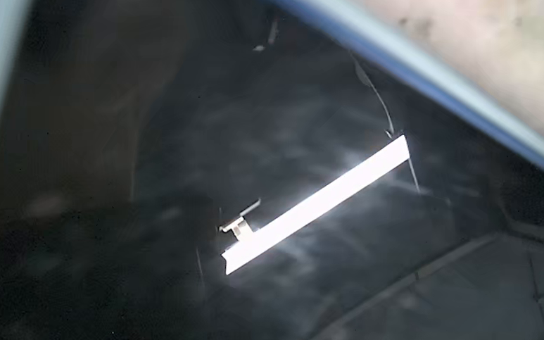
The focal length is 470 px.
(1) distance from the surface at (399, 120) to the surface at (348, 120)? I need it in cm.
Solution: About 0.9cm.
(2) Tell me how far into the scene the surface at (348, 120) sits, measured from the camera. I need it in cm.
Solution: About 7.6cm.
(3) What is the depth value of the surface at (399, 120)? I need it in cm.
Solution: About 8.0cm.
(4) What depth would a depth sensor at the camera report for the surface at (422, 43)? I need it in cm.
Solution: About 7.7cm.
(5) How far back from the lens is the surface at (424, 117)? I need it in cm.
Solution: About 8.2cm.
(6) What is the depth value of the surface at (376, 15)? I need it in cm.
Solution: About 7.2cm.
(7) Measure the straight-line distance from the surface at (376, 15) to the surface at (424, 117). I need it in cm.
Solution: About 1.8cm.
